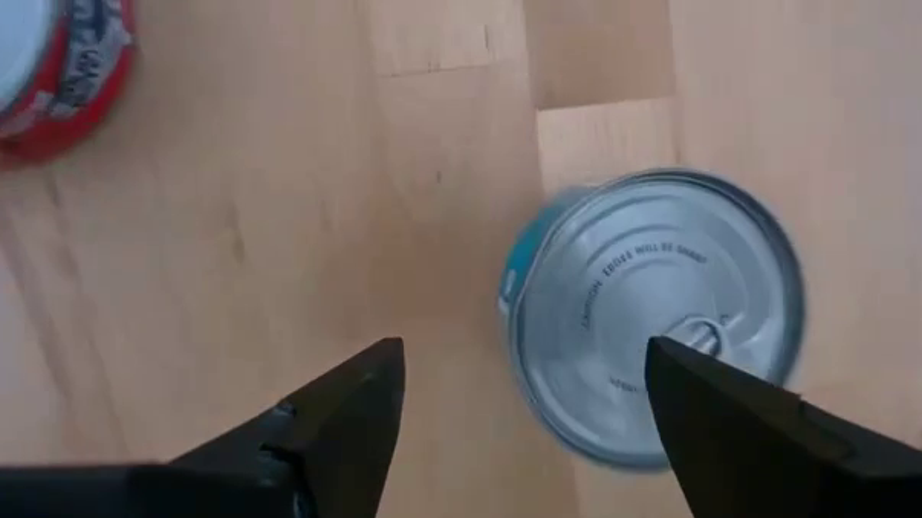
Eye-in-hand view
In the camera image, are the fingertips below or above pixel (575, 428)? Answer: above
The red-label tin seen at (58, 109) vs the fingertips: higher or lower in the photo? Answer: higher
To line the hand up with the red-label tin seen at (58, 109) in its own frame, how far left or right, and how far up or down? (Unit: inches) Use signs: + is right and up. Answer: -4.6, 2.0
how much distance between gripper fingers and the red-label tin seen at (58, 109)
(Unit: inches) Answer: 5.2
